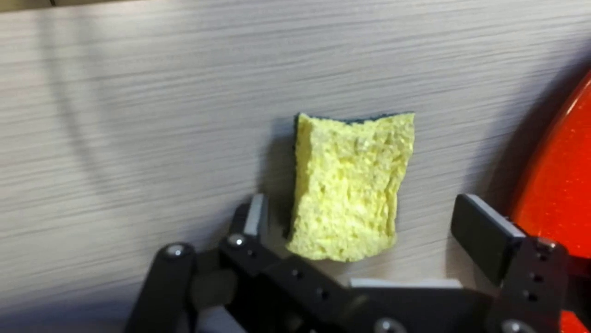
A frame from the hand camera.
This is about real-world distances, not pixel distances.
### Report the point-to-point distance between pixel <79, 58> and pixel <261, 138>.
7.1 centimetres

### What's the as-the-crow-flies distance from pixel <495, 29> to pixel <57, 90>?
18.2 centimetres

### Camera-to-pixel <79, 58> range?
12.0 centimetres

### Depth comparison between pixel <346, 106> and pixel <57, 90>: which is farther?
pixel <346, 106>

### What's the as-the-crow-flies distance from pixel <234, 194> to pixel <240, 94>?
4.5 centimetres

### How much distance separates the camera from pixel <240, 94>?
13.7 centimetres

